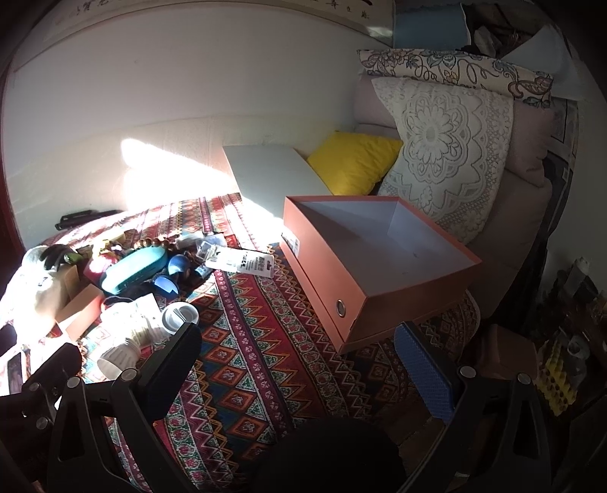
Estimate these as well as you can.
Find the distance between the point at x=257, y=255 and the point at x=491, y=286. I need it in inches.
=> 29.3 inches
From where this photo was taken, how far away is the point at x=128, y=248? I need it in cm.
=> 52.0 centimeters
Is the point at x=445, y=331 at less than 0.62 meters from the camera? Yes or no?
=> yes
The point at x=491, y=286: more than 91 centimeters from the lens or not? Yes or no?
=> no
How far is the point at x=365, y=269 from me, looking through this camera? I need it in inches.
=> 21.8 inches
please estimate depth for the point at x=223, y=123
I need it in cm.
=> 80.7 centimeters
